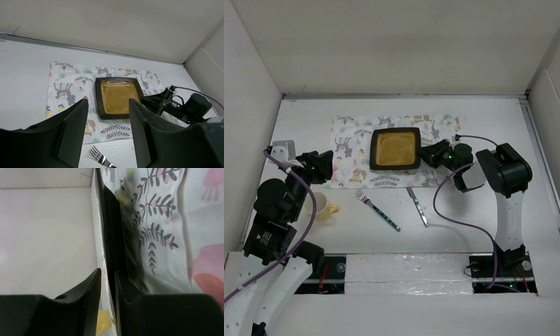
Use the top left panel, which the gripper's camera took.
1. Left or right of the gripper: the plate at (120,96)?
Right.
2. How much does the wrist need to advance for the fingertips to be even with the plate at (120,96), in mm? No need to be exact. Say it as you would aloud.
Two hundred forty-five millimetres.
